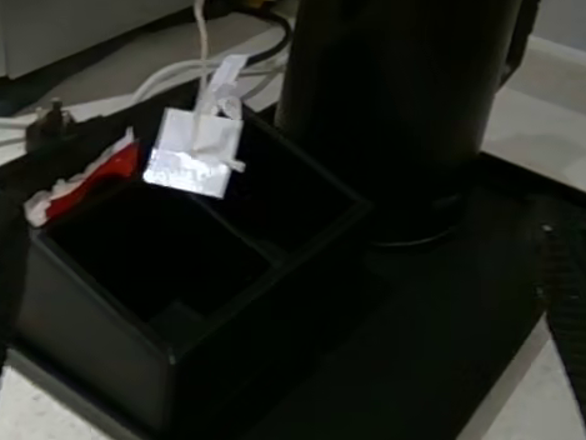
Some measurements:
Q1. Give the 3D distance separating the small pale paper tag located at [194, 151] and the kettle located at [410, 50]. [centimeters]
A1. Straight line: 13 centimetres.

Q2. Report the point-to-point distance between point [549, 379] and point [223, 84]. [centimeters]
A2. 23 centimetres or so.

Q3. distance from camera to point [223, 84]? [centimeters]
A3. About 44 centimetres.

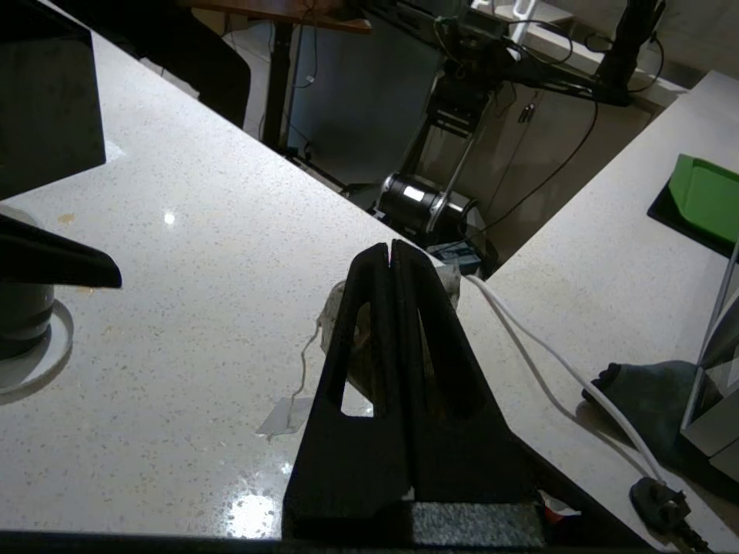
Q4. Give the 3D distance separating point [478, 332] and point [185, 414]. [centimeters]
A4. Straight line: 30 centimetres.

Q5. Report the point-to-point distance between point [498, 115] and point [555, 276]. [centimeters]
A5. 105 centimetres or so.

Q6. distance from camera to point [498, 115]? [centimeters]
A6. About 154 centimetres.

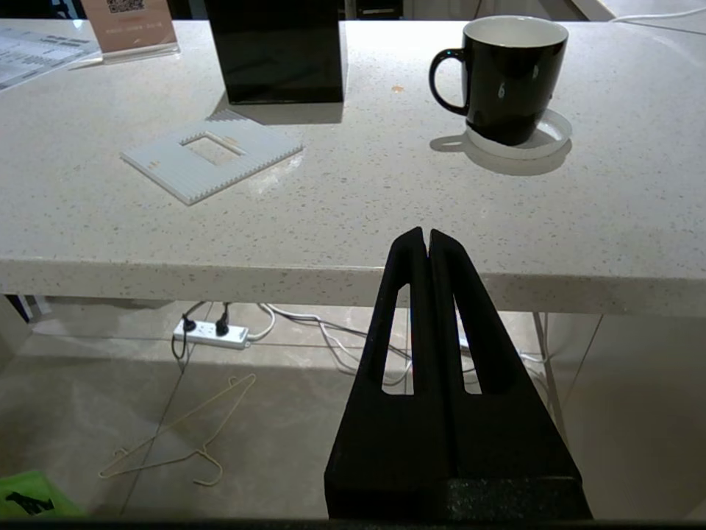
Q7. Give the 3D distance separating the cup located at [510, 78] and point [20, 490]. [centimeters]
A7. Straight line: 94 centimetres.

Q8. Report the point-to-point distance between point [493, 26] and point [69, 436]. [centimeters]
A8. 135 centimetres or so.

Q9. distance from camera to point [190, 178]? [centimeters]
A9. About 44 centimetres.

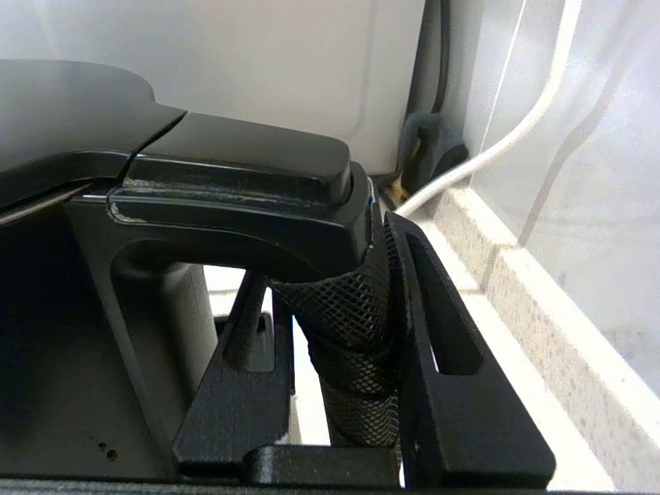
Q10. Give the 3D distance separating point [647, 421] and the knurled handle located at [354, 324]. [centimeters]
A10. Straight line: 21 centimetres.

Q11. Report the point-to-point distance between point [626, 45] and point [181, 372]. [centimeters]
A11. 25 centimetres or so.

Q12. distance from camera to the knurled handle located at [354, 324]? [centimeters]
A12. About 9 centimetres.

